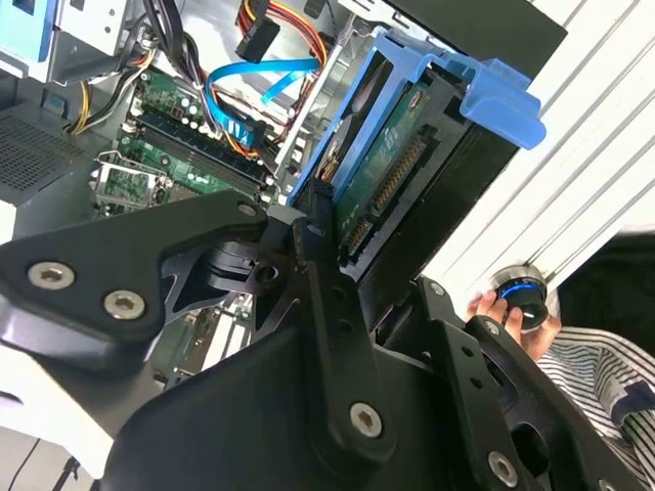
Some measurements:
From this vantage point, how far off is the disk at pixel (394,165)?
4.4 inches or so.
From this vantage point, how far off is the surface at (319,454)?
2.4 inches or so.
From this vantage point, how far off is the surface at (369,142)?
5.4 inches or so.
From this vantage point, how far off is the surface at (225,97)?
13.9 inches or so.
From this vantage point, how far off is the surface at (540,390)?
3.8 inches or so.
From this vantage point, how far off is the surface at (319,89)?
10.3 inches or so.
